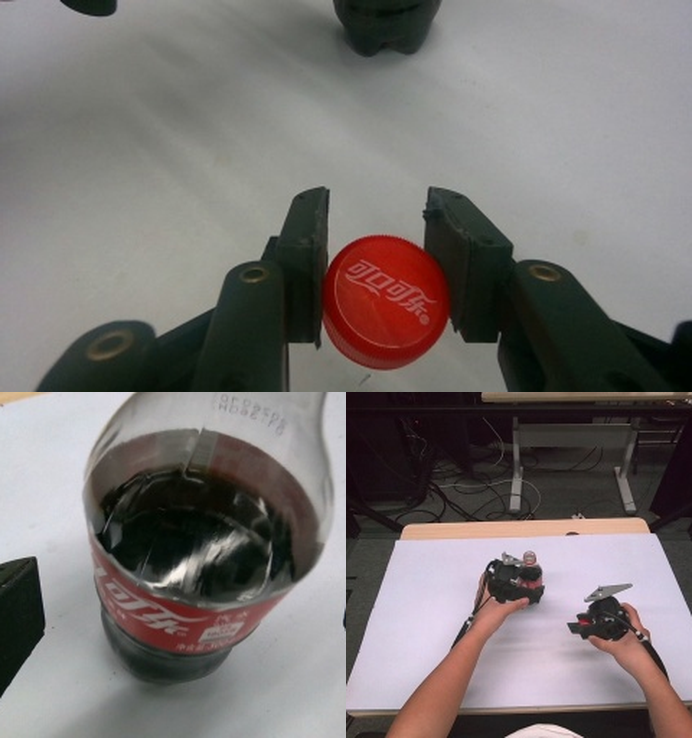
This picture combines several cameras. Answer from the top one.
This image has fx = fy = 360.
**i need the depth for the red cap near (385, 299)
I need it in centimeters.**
~6.9 centimeters.

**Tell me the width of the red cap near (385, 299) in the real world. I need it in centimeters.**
~2.5 centimeters.

